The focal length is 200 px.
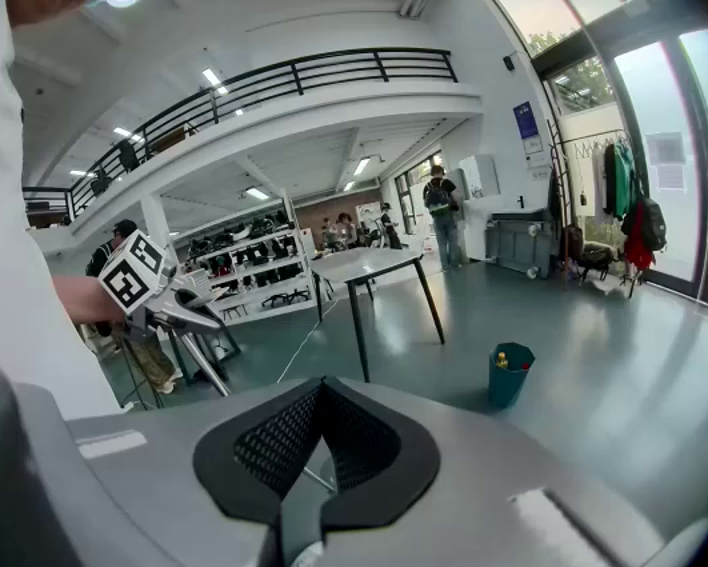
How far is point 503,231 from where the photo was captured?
2527 millimetres

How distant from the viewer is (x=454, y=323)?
1739mm

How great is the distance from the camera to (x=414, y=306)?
7.374 feet

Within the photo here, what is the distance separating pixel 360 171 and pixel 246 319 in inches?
155.67

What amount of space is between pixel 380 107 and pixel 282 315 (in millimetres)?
3204

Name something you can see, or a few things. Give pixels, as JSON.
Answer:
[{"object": "teal trash can", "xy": [512, 375]}]

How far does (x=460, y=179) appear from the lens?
3.099 metres

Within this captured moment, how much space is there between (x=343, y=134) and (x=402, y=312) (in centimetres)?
304.8

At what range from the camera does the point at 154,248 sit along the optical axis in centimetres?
20.0

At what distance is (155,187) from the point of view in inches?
74.62

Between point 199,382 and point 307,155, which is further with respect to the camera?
point 307,155

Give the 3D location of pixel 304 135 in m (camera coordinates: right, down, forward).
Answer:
(-0.587, -1.922, 2.207)

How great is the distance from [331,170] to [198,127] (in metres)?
2.997

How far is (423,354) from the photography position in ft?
4.787

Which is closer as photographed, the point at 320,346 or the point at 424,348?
the point at 424,348

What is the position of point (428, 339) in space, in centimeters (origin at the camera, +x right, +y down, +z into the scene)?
(61.7, 45.6, 161.2)

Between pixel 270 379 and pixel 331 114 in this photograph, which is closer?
pixel 270 379

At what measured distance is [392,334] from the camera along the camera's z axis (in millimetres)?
1809
